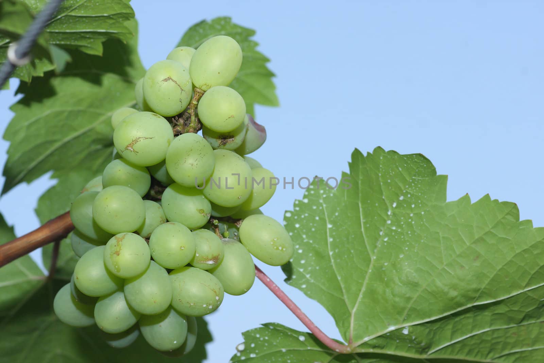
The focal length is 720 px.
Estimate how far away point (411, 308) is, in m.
0.32
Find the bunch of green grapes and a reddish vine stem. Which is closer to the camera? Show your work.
Bunch of green grapes: at (173, 207), depth ≈ 26.1 cm
Reddish vine stem: at (300, 313), depth ≈ 29.3 cm
Comparison: 26.1 < 29.3
Closer: bunch of green grapes
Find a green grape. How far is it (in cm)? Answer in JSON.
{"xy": [143, 138], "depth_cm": 25.3}
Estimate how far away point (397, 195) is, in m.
0.32
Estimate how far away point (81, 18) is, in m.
0.31
